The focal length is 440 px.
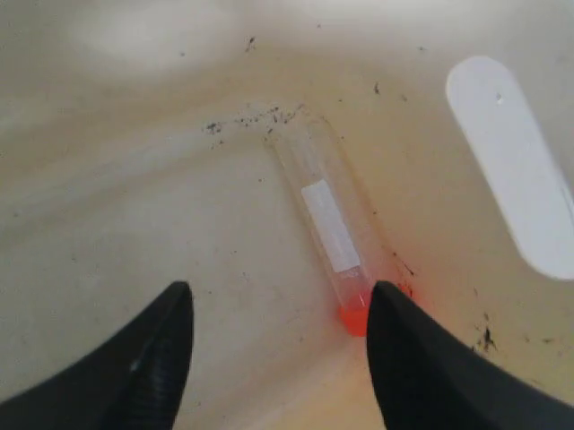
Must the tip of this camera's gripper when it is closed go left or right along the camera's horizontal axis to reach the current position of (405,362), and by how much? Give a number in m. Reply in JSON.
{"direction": "right", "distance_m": 0.024}

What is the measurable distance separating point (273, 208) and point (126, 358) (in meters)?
0.142

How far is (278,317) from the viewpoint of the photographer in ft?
0.692

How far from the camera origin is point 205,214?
0.680 feet

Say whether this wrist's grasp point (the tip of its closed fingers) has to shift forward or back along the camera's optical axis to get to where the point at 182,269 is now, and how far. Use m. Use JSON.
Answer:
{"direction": "forward", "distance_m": 0.080}

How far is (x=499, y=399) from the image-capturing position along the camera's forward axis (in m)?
0.066

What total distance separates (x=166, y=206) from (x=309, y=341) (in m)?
0.094

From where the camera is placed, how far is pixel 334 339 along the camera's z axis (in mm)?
218

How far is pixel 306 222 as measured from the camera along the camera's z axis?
0.729ft

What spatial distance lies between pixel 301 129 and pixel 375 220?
0.199ft

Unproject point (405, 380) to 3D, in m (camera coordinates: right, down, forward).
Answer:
(0.024, 0.037, 0.089)

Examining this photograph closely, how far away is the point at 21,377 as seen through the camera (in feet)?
0.570

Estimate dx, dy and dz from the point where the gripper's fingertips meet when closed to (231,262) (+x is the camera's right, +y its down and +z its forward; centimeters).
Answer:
(-2.5, 0.0, 8.8)

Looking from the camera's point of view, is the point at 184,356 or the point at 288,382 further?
the point at 288,382

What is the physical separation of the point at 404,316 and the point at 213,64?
16.1 cm

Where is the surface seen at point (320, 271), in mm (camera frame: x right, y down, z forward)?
(17, 38, 221)

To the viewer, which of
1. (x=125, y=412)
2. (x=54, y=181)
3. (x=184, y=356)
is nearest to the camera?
(x=125, y=412)

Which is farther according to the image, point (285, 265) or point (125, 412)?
point (285, 265)

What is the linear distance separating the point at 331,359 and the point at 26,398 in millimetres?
168

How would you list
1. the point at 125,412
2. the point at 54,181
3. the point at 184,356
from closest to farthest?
the point at 125,412
the point at 184,356
the point at 54,181

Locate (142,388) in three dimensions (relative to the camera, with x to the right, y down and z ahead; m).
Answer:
(-0.024, 0.033, 0.075)

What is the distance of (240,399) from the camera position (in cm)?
20.0

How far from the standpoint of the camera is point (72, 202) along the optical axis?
19.0 cm

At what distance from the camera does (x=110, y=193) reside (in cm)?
19.6

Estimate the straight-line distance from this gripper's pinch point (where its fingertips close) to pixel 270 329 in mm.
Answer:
94

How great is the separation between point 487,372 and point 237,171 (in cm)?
15.7

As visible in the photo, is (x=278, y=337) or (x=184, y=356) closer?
(x=184, y=356)
